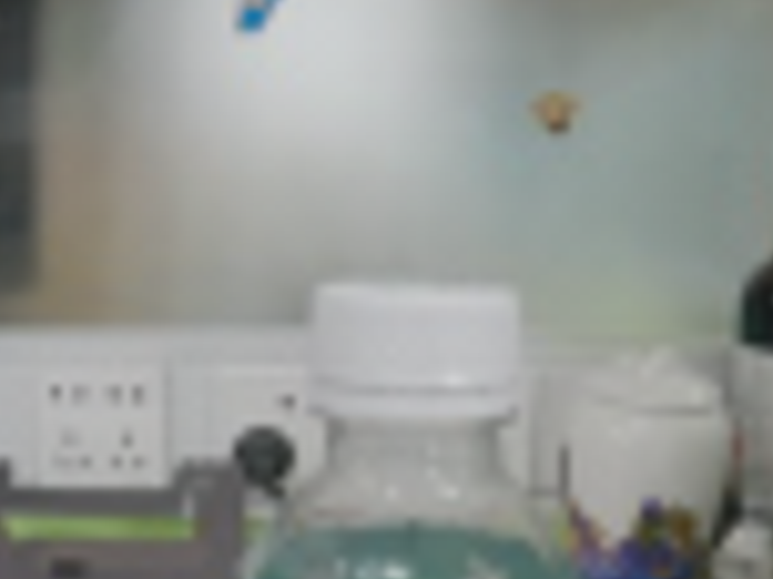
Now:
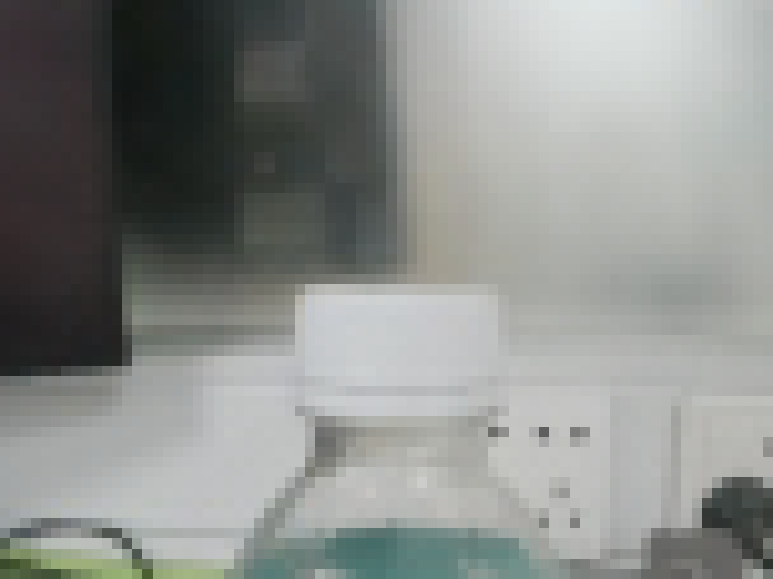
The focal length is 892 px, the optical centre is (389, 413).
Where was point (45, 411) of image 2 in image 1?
out of view
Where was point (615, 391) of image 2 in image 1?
[166, 361]
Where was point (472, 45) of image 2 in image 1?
[81, 107]
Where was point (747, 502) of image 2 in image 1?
[260, 444]
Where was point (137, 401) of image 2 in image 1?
out of view
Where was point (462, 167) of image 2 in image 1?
[69, 198]
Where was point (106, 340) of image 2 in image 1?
out of view
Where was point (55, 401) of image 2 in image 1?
out of view
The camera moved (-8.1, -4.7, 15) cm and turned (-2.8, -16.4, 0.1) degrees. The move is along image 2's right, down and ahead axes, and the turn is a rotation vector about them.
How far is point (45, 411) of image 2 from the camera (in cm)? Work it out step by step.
Match in image 1: out of view, so can't triangulate
Depth ≈ 45.6 cm
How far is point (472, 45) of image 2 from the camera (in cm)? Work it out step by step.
Match in image 1: (81, 107)
Lens distortion: too large to triangulate
Depth ≈ 38.8 cm
